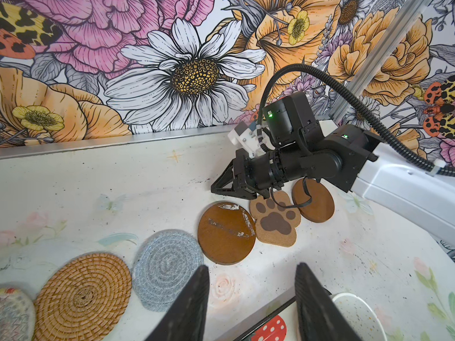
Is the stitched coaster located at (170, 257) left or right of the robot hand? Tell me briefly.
Left, as far as I can tell.
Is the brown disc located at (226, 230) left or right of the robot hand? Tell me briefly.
Left, as far as I can tell.
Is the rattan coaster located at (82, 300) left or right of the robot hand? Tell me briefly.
Left, as far as I can tell.
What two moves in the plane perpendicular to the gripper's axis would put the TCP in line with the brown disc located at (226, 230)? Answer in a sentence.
The alignment correction needed for the brown disc located at (226, 230) in gripper coordinates is 0.047 m to the left and 0.181 m down.
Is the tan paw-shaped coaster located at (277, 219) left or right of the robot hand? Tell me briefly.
Right, as far as I can tell.
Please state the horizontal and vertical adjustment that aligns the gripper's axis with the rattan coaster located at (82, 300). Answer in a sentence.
In the gripper's own frame, pointing the fingers straight at the rattan coaster located at (82, 300) calls for a shift of 0.225 m to the left and 0.181 m down.
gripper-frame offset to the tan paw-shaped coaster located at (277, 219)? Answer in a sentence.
You'd move 0.054 m to the right, 0.199 m down and 0.263 m forward.
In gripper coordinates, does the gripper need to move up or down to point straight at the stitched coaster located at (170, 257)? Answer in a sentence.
In the end effector's frame, pointing straight at the stitched coaster located at (170, 257) requires the gripper to move down.
